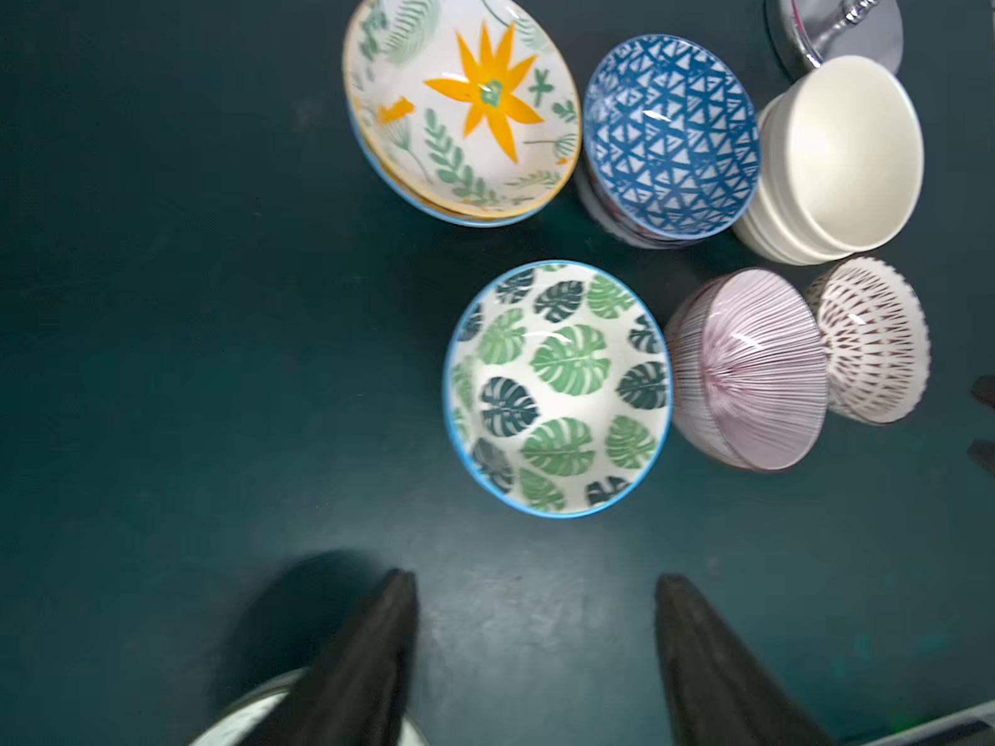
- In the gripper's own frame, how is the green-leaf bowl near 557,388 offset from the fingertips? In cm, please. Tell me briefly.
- Move 1.2 centimetres right, 4.7 centimetres down and 16.4 centimetres forward.
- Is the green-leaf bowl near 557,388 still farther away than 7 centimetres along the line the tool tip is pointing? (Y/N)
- Y
